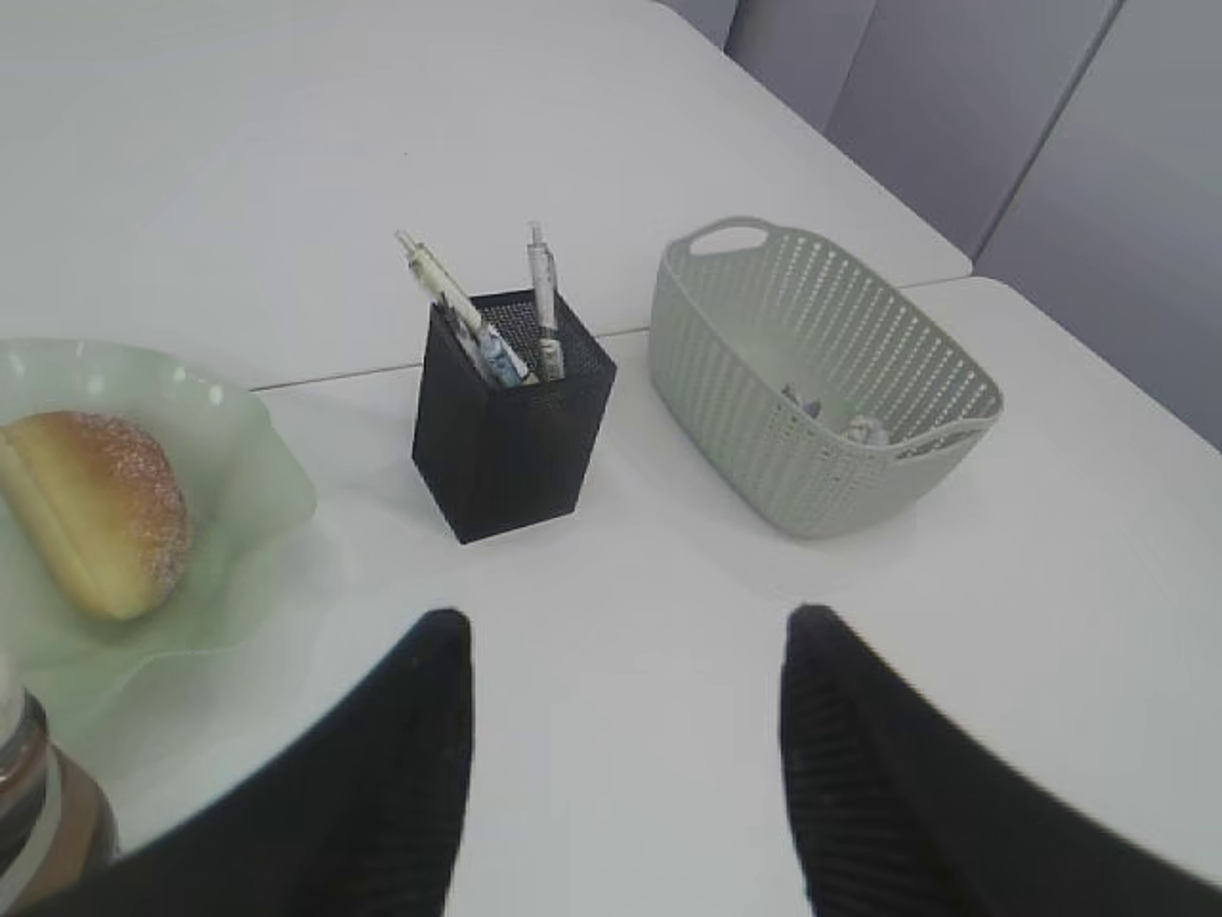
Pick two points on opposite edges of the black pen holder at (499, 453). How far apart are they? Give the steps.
Physical span ≈ 13.1 cm
Edge pixels: (497, 534), (530, 292)
Span in pixels = √((530 − 497)² + (534 − 292)²) = 244 px
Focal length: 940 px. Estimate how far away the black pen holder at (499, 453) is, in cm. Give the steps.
Distance from the camera = focal length × physical span / span in pixels = 940 × 13.1 / 244 = 50.5 cm
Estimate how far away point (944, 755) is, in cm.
8.4
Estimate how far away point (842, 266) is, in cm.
65.1
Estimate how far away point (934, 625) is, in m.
0.537
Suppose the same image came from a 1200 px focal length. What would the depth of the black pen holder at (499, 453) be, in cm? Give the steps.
Distance from the camera = focal length × physical span / span in pixels = 1200 × 13.1 / 244 = 64.4 cm
